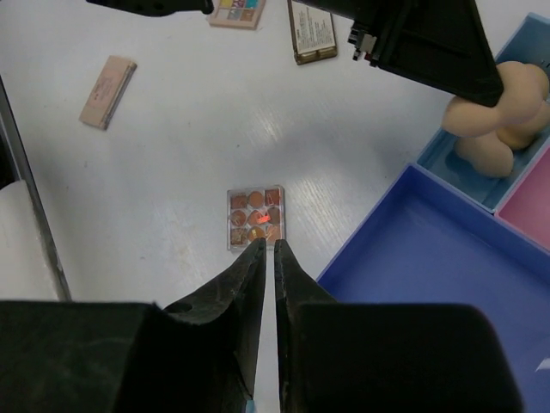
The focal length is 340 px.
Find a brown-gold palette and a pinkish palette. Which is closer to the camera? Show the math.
Brown-gold palette: pixel (310, 30), depth ~ 40.9 cm
Pinkish palette: pixel (107, 90), depth ~ 47.0 cm
Compare the depths: 40.9 < 47.0
Closer: brown-gold palette
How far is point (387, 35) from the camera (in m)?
0.198
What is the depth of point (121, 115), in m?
0.466
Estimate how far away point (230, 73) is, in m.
0.438
